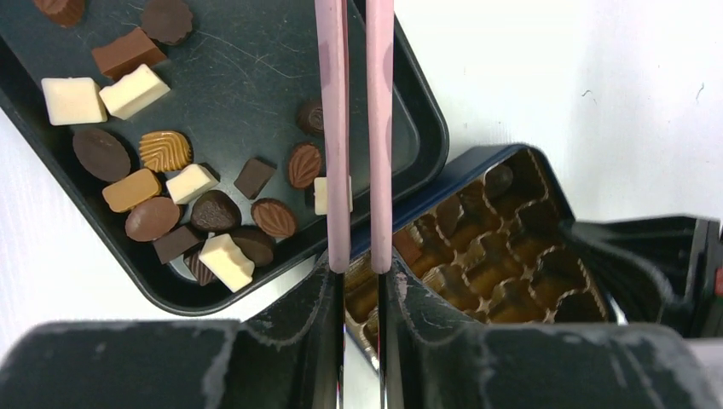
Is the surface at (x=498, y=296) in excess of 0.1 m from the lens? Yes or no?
yes
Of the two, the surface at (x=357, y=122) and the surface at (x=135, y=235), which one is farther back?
the surface at (x=357, y=122)
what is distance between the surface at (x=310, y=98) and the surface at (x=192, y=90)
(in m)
~0.081 m
